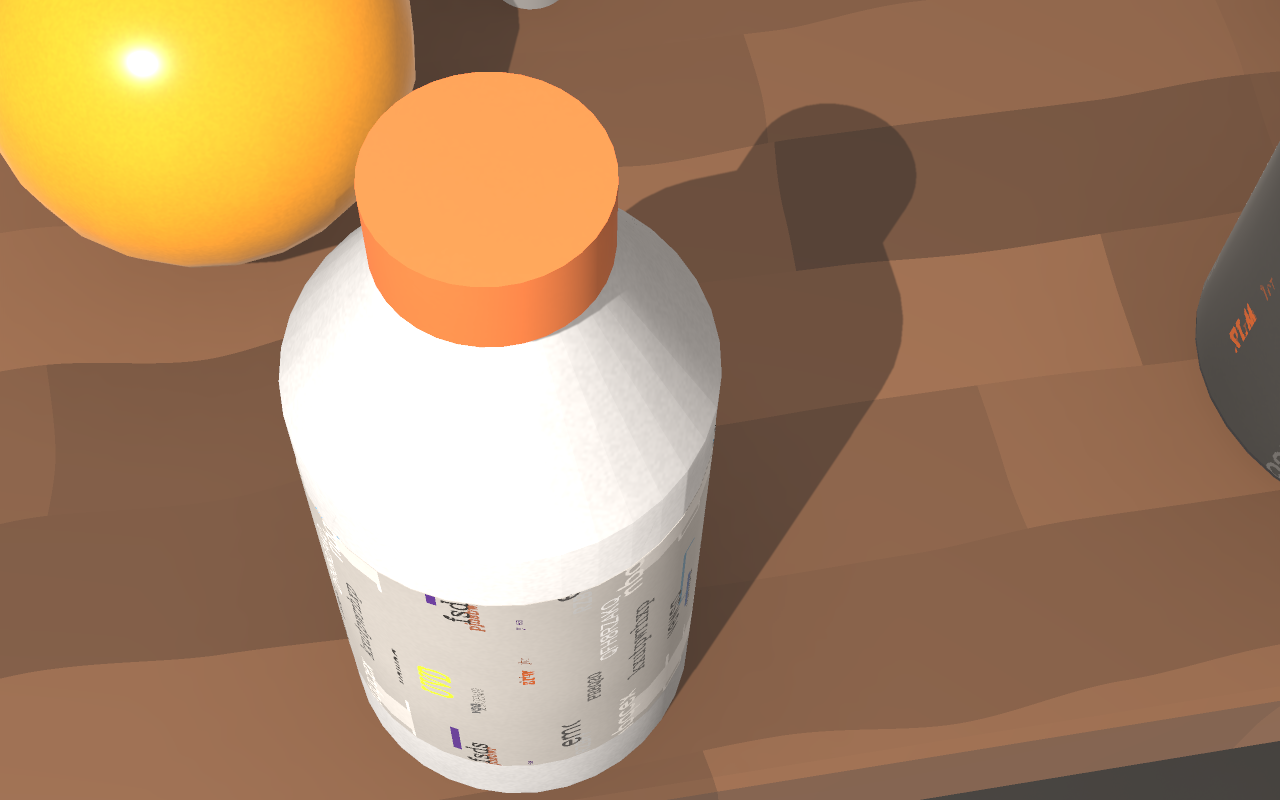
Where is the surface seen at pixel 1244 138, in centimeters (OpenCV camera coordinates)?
(12.6, -5.4, 39.3)

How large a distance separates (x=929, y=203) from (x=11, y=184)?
0.606ft

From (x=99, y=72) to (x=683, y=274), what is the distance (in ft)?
0.387

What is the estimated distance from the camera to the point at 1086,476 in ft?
1.160

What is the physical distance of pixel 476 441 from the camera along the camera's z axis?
22.9 centimetres

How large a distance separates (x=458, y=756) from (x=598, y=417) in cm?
9.8

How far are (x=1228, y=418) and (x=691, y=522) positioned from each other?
0.446 feet

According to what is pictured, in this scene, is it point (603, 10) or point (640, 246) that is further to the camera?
point (603, 10)

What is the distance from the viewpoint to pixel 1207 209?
0.384m

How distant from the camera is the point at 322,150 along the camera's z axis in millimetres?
329

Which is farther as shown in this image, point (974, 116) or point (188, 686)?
point (974, 116)

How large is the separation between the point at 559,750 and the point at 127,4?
0.464 feet

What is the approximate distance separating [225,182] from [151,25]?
29 millimetres

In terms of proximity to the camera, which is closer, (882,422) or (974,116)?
(882,422)

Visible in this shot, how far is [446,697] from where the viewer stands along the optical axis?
11.20 inches

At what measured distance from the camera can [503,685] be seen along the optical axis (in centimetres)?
27.6

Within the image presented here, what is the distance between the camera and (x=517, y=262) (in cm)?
20.9

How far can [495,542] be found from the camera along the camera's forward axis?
0.236m

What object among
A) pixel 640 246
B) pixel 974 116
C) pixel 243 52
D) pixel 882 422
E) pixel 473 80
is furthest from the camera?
pixel 974 116

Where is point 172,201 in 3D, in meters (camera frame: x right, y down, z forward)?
(-0.080, -0.034, 0.325)

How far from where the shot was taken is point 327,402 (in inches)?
9.37

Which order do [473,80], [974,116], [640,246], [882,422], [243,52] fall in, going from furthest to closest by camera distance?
[974,116], [882,422], [243,52], [640,246], [473,80]

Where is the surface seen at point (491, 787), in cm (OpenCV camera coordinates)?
(-2.5, 6.6, 32.0)
